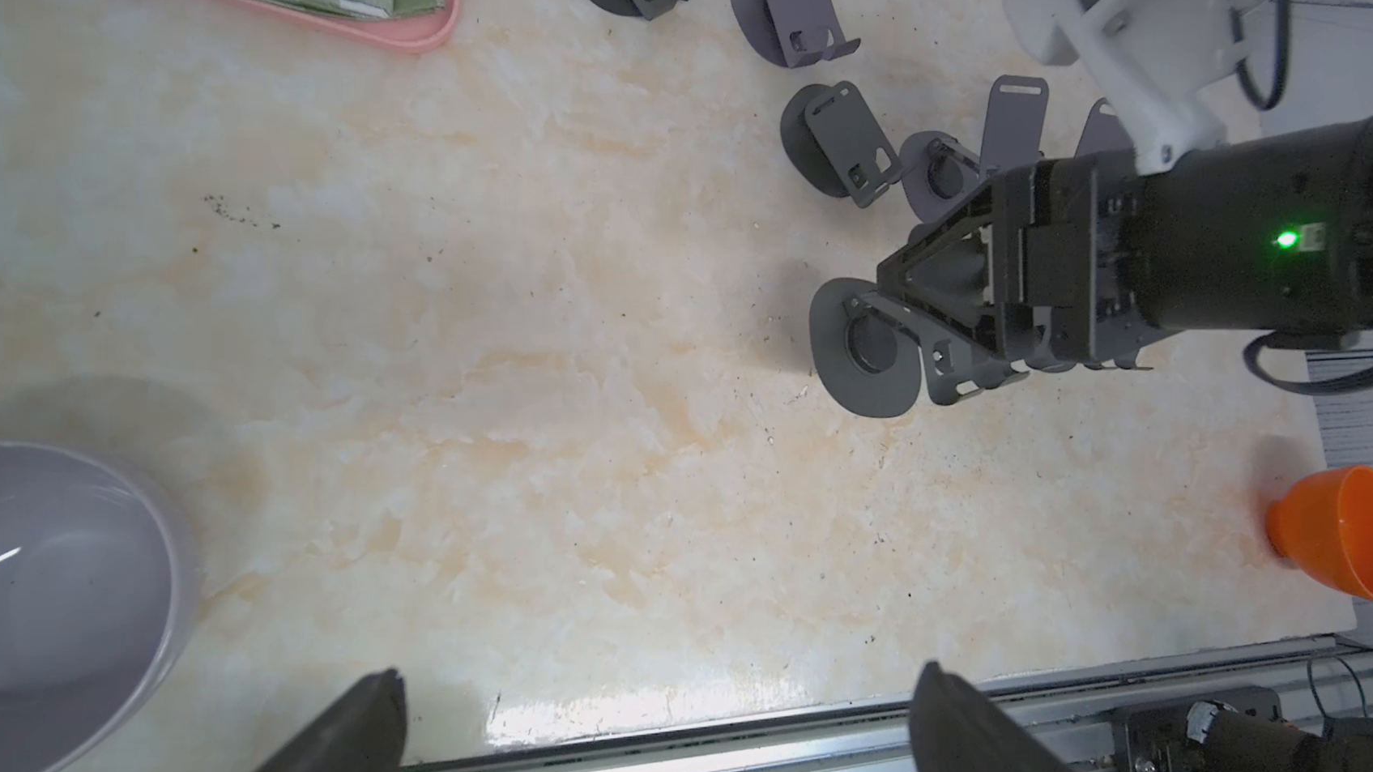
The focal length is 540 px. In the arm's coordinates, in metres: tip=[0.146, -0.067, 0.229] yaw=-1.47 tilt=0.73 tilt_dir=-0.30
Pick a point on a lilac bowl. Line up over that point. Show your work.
Lilac bowl: pixel (2, 607)
Going straight down, the gripper lands at: (512, 560)
Gap right in the picture ≈ -0.209 m
Gap up in the picture ≈ -0.009 m
Picture right, in the arm's axes = (cos(yaw), sin(yaw)) = (cos(-1.47), sin(-1.47)) = (0.101, -0.995)
Picture up, in the arm's axes = (-sin(yaw), cos(yaw)) = (0.995, 0.101)
Move = gap right · picture right + gap up · picture up = -0.209 · (0.101, -0.995) + (-0.009) · (0.995, 0.101) = (-0.030, 0.207) m
Target = tip + move = (0.146, -0.067) + (-0.030, 0.207) = (0.116, 0.140) m
Length of the move = √((-0.030)² + 0.207²) = 0.209 m
Already lined up (within 0.02 m)? 0.209 ≥ 0.02, so no
